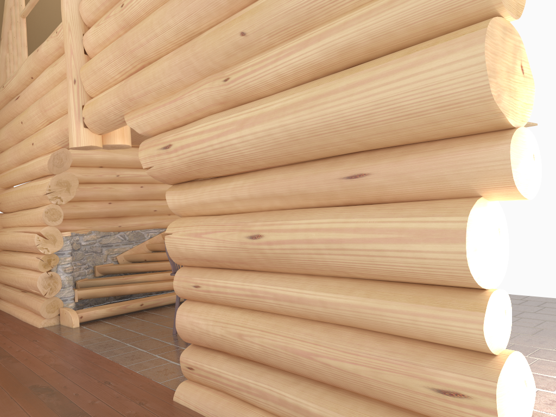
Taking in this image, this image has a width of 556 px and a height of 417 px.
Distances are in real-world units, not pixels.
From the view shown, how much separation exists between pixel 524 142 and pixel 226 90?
222 centimetres

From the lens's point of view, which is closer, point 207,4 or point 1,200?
point 207,4

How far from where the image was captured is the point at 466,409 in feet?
7.43

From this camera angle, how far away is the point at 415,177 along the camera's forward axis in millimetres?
2553

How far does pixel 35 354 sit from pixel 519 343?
583 cm

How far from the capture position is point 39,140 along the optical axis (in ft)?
24.4

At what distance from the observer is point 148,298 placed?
8.82 m

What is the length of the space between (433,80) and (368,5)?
72cm

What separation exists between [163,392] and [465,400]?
3.09 metres

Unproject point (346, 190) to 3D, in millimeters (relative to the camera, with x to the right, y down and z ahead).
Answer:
(416, -108, 2938)

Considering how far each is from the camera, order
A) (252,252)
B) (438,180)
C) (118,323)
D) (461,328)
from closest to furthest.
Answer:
(461,328) < (438,180) < (252,252) < (118,323)

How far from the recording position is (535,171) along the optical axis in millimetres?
2356

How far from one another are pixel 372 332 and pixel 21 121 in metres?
7.54

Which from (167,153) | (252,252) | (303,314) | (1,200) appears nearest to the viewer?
(303,314)

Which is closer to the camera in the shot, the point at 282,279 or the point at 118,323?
the point at 282,279

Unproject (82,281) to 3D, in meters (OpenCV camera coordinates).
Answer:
(-3.63, 1.35, 8.93)

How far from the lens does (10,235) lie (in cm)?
881

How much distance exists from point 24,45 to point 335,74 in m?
7.92

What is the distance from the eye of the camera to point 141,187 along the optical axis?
33.7 ft

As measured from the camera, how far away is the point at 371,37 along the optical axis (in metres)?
2.68

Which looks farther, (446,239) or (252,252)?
(252,252)

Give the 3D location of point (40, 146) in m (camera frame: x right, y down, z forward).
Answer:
(-3.68, -0.96, 7.47)

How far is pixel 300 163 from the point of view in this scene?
132 inches
